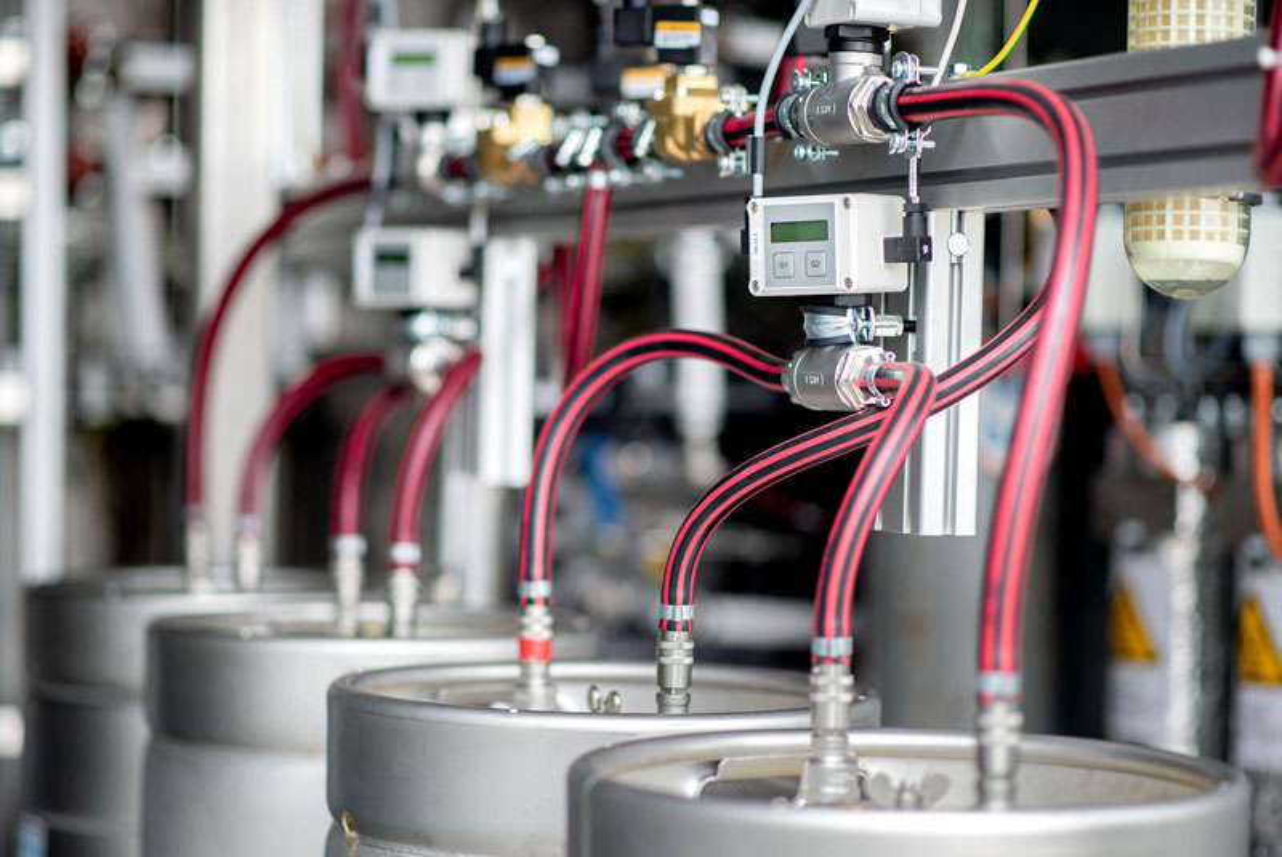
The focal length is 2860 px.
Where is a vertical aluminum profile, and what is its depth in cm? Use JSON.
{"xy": [939, 350], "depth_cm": 190.3}
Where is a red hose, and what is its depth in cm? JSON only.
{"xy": [1044, 354], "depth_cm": 156.0}
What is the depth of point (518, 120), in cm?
242.7
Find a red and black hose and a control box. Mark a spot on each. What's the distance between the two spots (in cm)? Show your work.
Red and black hose: at (867, 502), depth: about 162.3 cm
Control box: at (824, 245), depth: about 185.4 cm
Offset in the image plane: about 16.0 cm
Depth offset = 185.4 - 162.3 = 23.1 cm
Total distance = sqrt(offset in the image plane^2 + depth offset^2) = sqrt(16.0^2 + 23.1^2) = 28.1 cm
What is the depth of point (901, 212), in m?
1.878
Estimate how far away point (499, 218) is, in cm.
255.8
